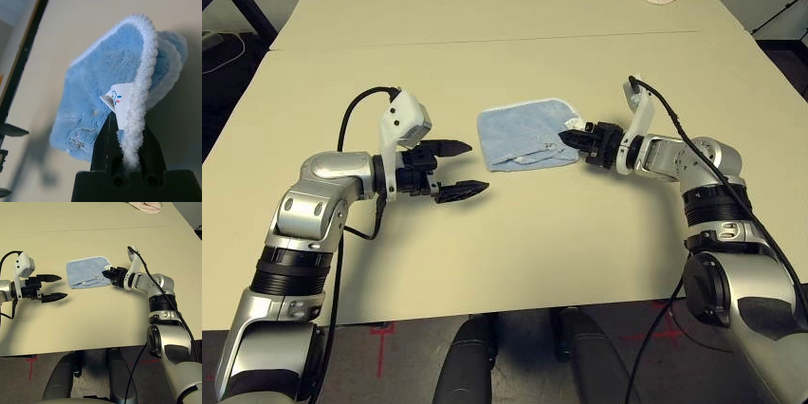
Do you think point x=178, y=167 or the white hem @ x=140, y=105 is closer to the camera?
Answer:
It looks like the white hem @ x=140, y=105 is nearer.
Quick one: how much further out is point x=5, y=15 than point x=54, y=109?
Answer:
139.0 centimetres behind.
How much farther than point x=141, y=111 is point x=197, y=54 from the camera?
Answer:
About 3.9 centimetres further away.
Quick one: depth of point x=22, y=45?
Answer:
Depth: 107.6 centimetres.
